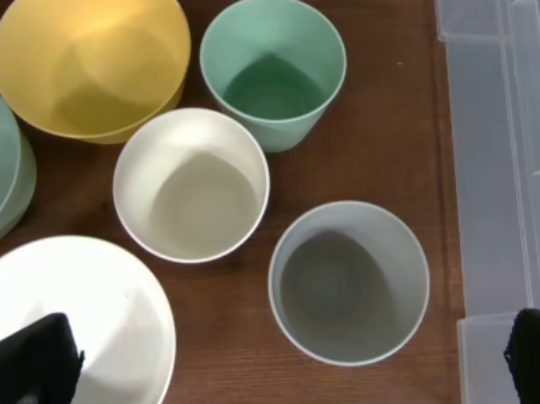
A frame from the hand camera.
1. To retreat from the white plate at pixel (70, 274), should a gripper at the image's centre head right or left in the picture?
right
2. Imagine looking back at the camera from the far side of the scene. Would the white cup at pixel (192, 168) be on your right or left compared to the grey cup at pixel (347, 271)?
right
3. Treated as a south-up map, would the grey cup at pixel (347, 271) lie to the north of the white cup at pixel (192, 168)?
yes
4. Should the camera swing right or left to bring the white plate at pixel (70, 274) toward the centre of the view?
left
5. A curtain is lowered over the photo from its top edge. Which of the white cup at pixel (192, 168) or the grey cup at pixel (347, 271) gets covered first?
the white cup
